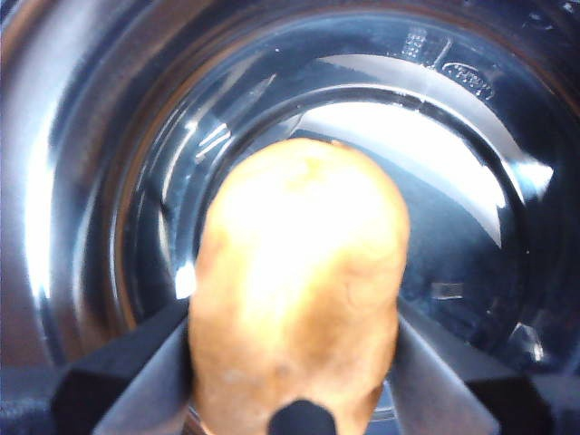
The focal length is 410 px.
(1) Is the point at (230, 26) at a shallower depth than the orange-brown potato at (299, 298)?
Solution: No
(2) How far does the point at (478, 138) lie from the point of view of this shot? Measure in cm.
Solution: About 17.2 centimeters from the camera.
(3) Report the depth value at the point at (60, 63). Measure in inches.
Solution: It's 4.3 inches away.
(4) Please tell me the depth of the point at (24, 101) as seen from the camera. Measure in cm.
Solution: 10.7 centimeters.
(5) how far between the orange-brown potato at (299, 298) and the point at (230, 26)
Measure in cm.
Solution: That's roughly 10.5 centimeters.
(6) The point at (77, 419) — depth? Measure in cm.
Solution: I'd say 6.5 centimeters.
